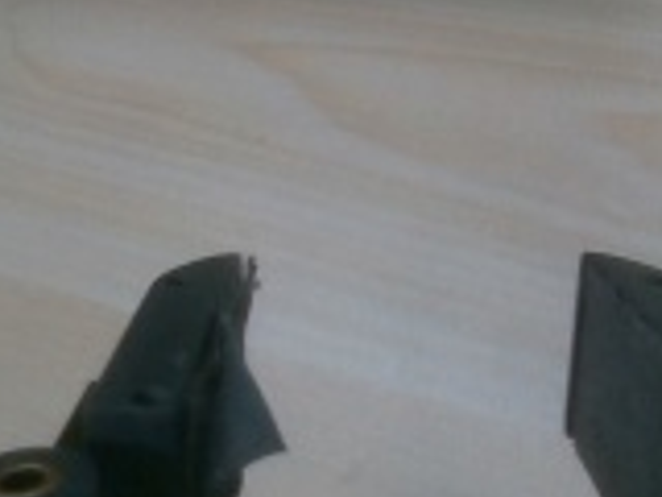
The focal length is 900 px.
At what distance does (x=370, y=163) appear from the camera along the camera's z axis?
0.615ft

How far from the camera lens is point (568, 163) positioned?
17.5cm

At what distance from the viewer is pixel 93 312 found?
0.625 feet

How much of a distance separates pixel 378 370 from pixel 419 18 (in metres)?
0.081

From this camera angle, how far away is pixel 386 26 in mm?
201

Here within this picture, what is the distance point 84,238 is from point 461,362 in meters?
0.089

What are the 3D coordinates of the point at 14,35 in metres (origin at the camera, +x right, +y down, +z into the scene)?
(-0.083, -0.056, 0.235)

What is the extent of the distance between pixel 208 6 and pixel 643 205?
114 mm

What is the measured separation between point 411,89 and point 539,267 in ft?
0.163

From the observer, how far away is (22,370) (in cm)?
18.9

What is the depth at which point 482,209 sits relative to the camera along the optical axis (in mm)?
175

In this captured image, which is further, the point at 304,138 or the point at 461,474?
the point at 304,138

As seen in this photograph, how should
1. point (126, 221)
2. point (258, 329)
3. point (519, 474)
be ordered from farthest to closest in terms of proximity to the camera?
point (126, 221)
point (258, 329)
point (519, 474)

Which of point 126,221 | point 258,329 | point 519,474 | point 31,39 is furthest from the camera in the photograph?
point 31,39

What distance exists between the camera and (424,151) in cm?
18.5

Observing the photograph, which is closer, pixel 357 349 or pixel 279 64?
pixel 357 349

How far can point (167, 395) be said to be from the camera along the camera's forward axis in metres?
0.074

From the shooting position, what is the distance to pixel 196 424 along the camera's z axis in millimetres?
76

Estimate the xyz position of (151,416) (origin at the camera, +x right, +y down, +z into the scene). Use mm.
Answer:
(-14, 13, 71)

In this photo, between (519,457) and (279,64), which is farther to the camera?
(279,64)

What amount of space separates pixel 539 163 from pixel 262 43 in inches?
2.86

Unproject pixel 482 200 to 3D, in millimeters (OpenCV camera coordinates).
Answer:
(30, -9, 176)

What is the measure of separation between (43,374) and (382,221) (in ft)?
0.255
